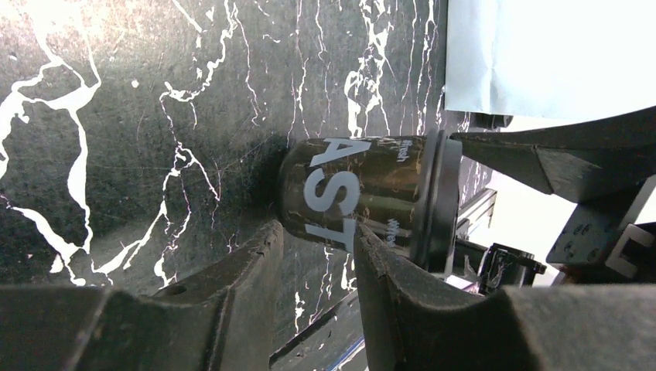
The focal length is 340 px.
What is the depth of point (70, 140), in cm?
13.2
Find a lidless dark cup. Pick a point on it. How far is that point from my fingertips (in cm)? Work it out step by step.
Where the fingertips would meet: pixel (316, 228), depth ~ 14.9 cm
Lidless dark cup: pixel (379, 182), depth ~ 16.6 cm
Forward = object depth - fingertip depth = 16.6 - 14.9 = 1.7 cm
Right of the fingertips ~ 3.1 cm
Down from the fingertips ~ -2.1 cm
Total distance = sqrt(forward**2 + right**2 + down**2) = sqrt(1.7**2 + 3.1**2 + (-2.1)**2) = 4.1 cm
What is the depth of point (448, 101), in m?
0.42
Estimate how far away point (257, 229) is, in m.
0.22
